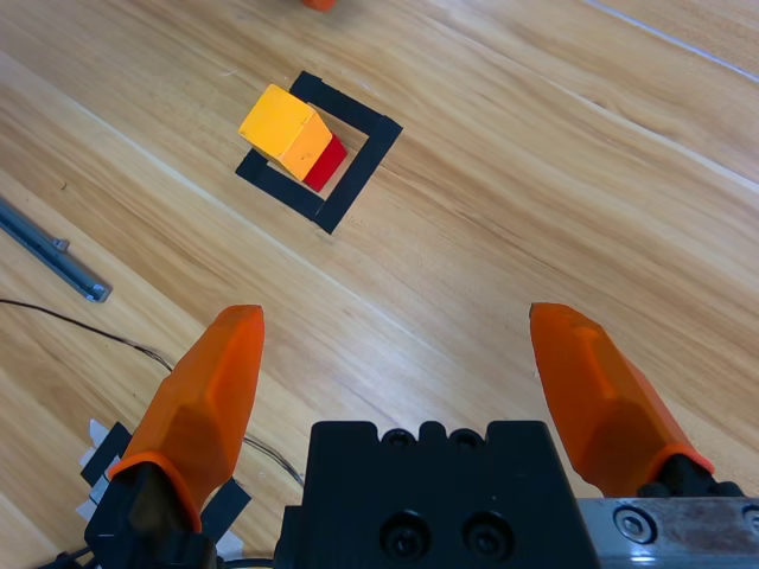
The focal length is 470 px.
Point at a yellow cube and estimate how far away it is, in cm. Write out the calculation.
Pixel: (282, 127)
Opposite edges: (255, 106), (319, 154)
Apparent span = √((319 - 255)² + (154 - 106)²) = 80 px
True span ≈ 5.2 cm
Distance from the camera = focal length · true span / apparent span = 470 · 5.2 / 80 = 30.6 cm
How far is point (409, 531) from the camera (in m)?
0.071
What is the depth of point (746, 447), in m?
0.303
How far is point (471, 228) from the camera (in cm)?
34.9
